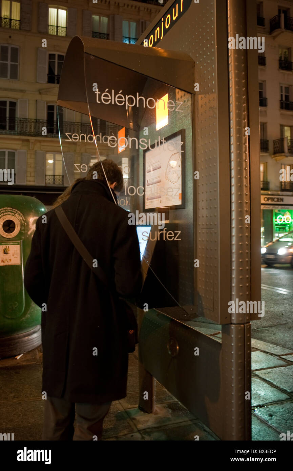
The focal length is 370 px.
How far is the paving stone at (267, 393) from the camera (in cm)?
381.1
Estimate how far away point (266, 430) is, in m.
3.084
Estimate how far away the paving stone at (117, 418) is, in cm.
320.1
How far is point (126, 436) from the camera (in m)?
2.978
